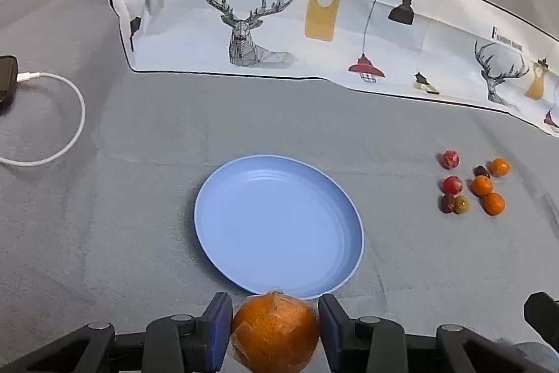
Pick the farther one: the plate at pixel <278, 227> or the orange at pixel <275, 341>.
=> The plate is the farther one.
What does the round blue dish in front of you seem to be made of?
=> It looks like plastic.
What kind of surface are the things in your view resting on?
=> A flat grey surface.
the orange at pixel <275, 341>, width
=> It measures about 3.0 centimeters.
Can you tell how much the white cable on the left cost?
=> No, I can't tell its price from a photo.
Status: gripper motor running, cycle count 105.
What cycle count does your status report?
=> 105
